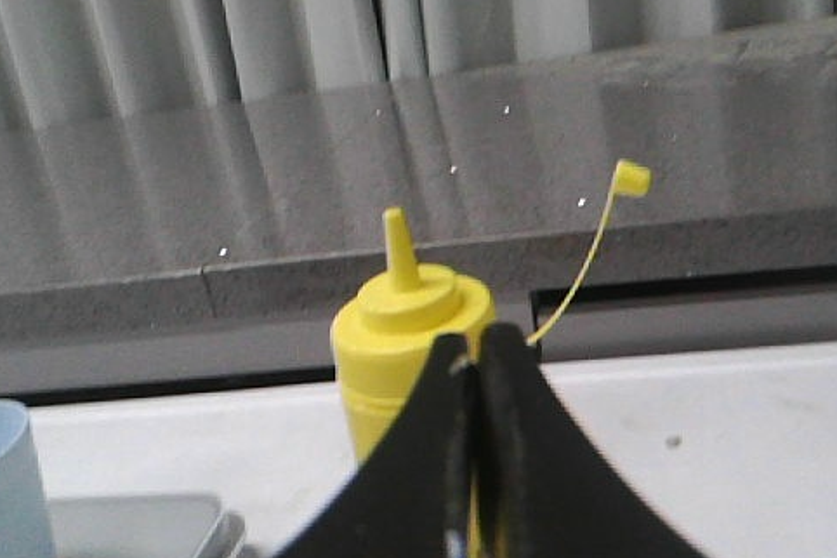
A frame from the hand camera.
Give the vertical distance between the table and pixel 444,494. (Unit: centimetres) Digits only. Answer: 25.7
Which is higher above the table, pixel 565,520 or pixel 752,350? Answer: pixel 565,520
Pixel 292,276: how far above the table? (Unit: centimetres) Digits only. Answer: 8.6
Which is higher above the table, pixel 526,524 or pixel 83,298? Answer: pixel 526,524
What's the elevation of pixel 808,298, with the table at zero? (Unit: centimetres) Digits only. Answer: 2.8
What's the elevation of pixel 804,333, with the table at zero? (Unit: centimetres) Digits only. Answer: 0.0
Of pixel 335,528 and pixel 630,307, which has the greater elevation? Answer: pixel 335,528
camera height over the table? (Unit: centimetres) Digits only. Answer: 30.5
